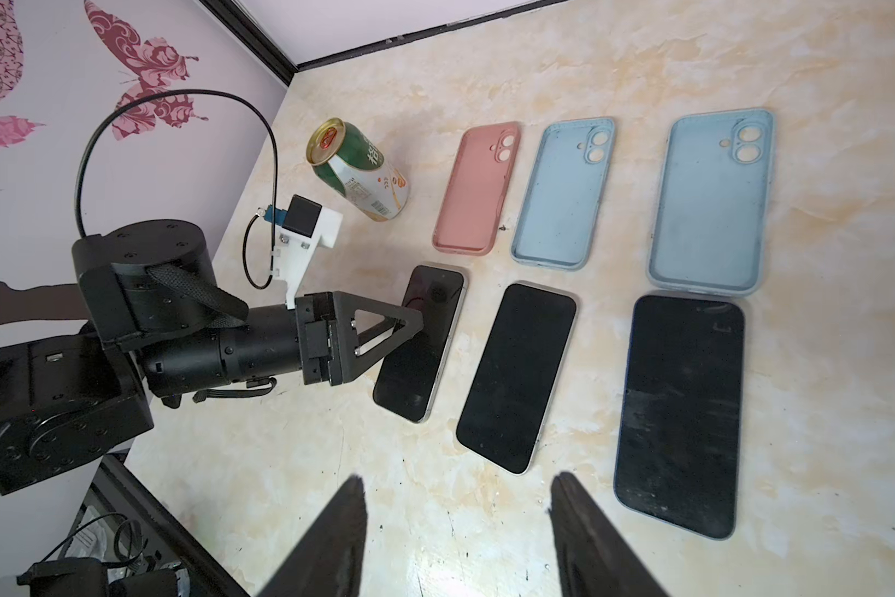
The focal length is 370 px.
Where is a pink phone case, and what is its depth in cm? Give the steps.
Position in the image: (470, 212)
Edge pixels: (460, 253), (492, 124)
Apparent span = sqrt((492 - 460)^2 + (253 - 124)^2) = 133 px
Real span: about 15.5 cm
Depth = focal length * real span / apparent span = 370 * 15.5 / 133 = 43.1 cm
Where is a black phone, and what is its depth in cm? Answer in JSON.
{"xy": [412, 367], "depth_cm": 37.9}
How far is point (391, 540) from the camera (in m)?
0.336
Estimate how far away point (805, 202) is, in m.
0.272
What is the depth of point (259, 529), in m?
0.409
